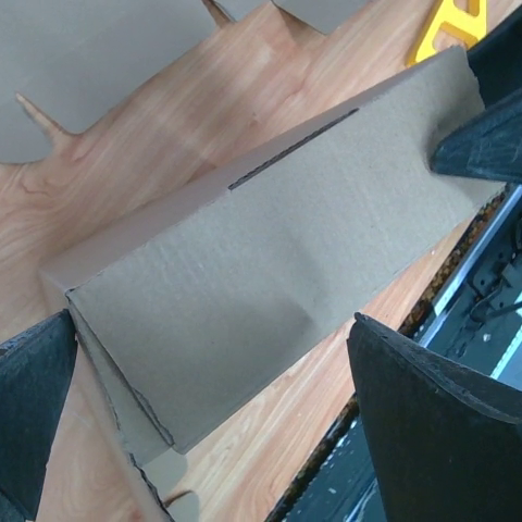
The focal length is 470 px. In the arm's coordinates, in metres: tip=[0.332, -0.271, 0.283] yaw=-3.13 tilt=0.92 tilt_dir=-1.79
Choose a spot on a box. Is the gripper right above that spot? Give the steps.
Box: pixel (210, 287)
Spot straight below the gripper: (212, 320)
Offset right in the picture ≈ -0.001 m
Offset up in the picture ≈ 0.011 m
Picture right, in the arm's axes = (cos(yaw), sin(yaw)) = (cos(-3.13), sin(-3.13)) = (-1.000, -0.012)
Picture up, in the arm's axes = (-sin(yaw), cos(yaw)) = (0.012, -1.000)
Move = offset right × picture right + offset up × picture up = -0.001 × (-1.000, -0.012) + 0.011 × (0.012, -1.000) = (0.001, -0.011) m
Goal = tip + move = (0.332, -0.271) + (0.001, -0.011) = (0.333, -0.282) m
Length of the move = √(0.001² + (-0.011)²) = 0.011 m
Lined up (within 0.02 m)? 0.011 < 0.02, so yes
